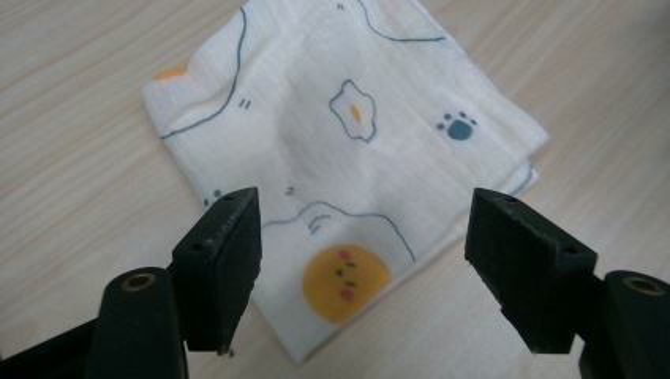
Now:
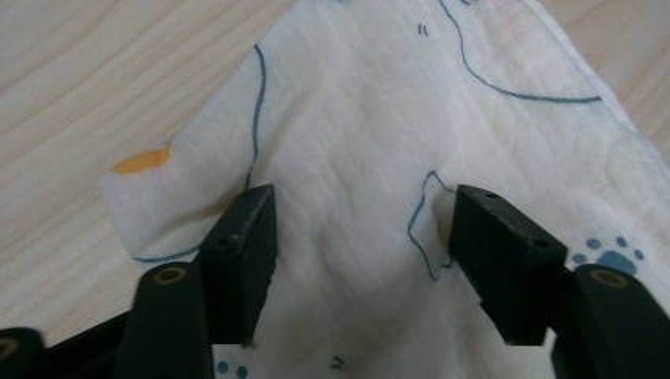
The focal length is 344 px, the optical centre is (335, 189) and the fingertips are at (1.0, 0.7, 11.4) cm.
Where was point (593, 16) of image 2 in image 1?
[451, 6]
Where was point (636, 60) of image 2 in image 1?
[477, 31]
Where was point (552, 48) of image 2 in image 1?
[415, 12]
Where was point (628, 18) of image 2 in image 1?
[471, 7]
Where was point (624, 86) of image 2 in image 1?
[471, 45]
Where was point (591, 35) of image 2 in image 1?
[451, 17]
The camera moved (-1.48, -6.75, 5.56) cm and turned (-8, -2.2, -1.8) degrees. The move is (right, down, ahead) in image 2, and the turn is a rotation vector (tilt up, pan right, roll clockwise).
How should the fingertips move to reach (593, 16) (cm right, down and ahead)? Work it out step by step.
Same point in image 1: (451, 6)
Lens distortion: small
Corrected for the turn = (451, 6) rotated by (8, 2.2, 1.8) degrees = (485, -60)
Disparity in x = 485 - 593 = -108 px
Pixels from centre = 485 - 335 = 150 px
Depth = (focal length * move right - pixels from centre * move ahead) / disparity = (344 * (-1.48) - 150 * 5.56) / (-108) = (-509.12 - 834) / (-108) = -1343.12 / (-108) = 12.4 cm
Right of the camera = (x - centre x) * depth / focal length = (593 - 335) * 12.4 / 344 = 9.3 cm
Down from the camera = (y - centre y) * depth / focal length = (16 - 189) * 12.4 / 344 = -6.2 cm
Offset = (right, down, depth) - fingertips = (9.3, -6.2, 12.4) - (1.0, 0.7, 11.4) = (8.3, -6.9, 1.0) cm
Between the fingers? no
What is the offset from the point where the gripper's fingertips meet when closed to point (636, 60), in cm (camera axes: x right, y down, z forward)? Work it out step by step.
Same point in image 1: (477, 31)
Lens distortion: small
Corrected for the turn = (477, 31) rotated by (8, 2.2, 1.8) degrees = (511, -30)
Disparity in x = 511 - 636 = -125 px
Pixels from centre = 511 - 335 = 176 px
Depth = (focal length * move right - pixels from centre * move ahead) / disparity = (344 * (-1.48) - 176 * 5.56) / (-125) = (-509.12 - 978.56) / (-125) = -1487.68 / (-125) = 11.9 cm
Right of the camera = (x - centre x) * depth / focal length = (636 - 335) * 11.9 / 344 = 10.4 cm
Down from the camera = (y - centre y) * depth / focal length = (60 - 189) * 11.9 / 344 = -4.5 cm
Offset = (right, down, depth) - fingertips = (10.4, -4.5, 11.9) - (1.0, 0.7, 11.4) = (9.4, -5.2, 0.5) cm
Between the fingers? no
